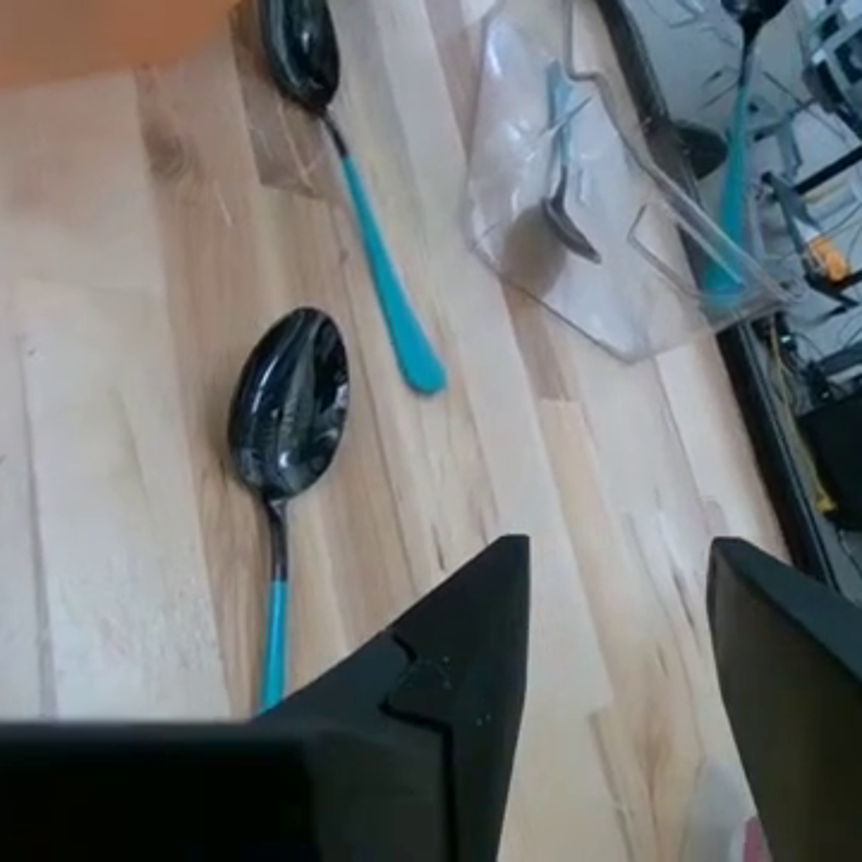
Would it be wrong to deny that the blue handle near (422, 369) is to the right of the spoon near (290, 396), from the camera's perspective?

yes

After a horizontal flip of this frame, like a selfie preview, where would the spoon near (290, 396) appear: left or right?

right

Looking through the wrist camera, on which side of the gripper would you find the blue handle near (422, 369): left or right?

left

